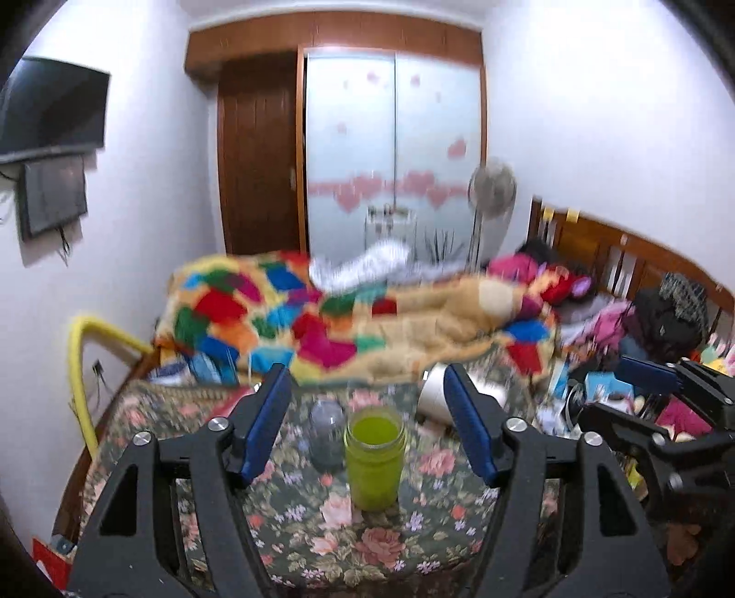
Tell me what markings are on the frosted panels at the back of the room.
The frosted panels are decorated with pink hearts and a pink band.

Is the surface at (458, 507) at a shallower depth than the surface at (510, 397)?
yes

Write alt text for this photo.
Gripper jaws around a green container on a floral cloth in a messy bedroom.

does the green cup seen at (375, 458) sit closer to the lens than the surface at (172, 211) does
yes

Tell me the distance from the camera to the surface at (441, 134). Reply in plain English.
Looks like 200 cm.

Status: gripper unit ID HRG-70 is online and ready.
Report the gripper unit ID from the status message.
The gripper unit ID is HRG-70.

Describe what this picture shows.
A robot's or hand-held gripper's dark jaws are in front of a green container and other items on a floral surface, in a cluttered bedroom with a colourful blanket, a fan and a wall-mounted screen.

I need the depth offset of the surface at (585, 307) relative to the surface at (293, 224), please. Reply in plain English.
Looks like -178 cm.

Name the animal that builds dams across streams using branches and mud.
The beaver builds dams across streams using branches and mud.

